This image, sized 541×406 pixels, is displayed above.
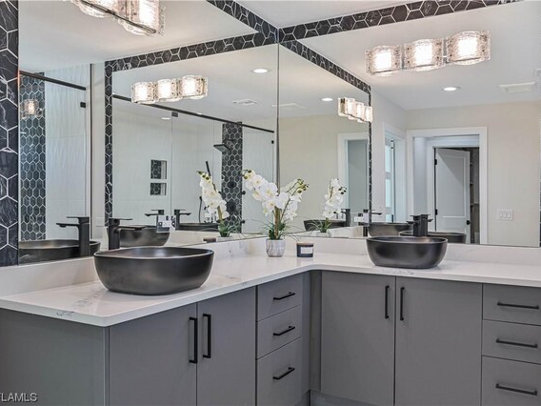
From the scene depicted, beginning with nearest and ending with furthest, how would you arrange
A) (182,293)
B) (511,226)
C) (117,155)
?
(182,293)
(117,155)
(511,226)

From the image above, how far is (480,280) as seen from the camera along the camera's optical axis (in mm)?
2307

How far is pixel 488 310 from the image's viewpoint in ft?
7.61

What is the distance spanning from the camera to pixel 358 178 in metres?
3.47

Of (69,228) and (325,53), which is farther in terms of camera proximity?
(325,53)

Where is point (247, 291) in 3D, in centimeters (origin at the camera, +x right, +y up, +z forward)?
(-11, -42, 222)

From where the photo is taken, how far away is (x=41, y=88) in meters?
1.93

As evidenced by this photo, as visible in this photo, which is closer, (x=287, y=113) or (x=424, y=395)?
(x=424, y=395)

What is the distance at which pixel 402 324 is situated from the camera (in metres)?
2.51

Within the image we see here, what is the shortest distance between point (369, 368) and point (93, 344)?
1.61 meters

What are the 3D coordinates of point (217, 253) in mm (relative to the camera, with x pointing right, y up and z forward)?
(-339, -327, 2999)

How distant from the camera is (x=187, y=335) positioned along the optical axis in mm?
1854

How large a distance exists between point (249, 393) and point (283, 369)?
324 millimetres

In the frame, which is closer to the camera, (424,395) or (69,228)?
(69,228)

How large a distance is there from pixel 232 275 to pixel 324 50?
2.02 metres

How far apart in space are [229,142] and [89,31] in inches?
48.0

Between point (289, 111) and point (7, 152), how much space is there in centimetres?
224

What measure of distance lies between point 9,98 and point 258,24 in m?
2.06

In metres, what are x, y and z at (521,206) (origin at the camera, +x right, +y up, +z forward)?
(1.50, -0.02, 2.76)

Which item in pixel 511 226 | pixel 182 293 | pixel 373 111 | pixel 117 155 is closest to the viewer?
pixel 182 293

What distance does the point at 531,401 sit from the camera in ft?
7.24

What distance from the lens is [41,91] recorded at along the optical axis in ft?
6.35

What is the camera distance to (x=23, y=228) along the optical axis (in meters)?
1.86
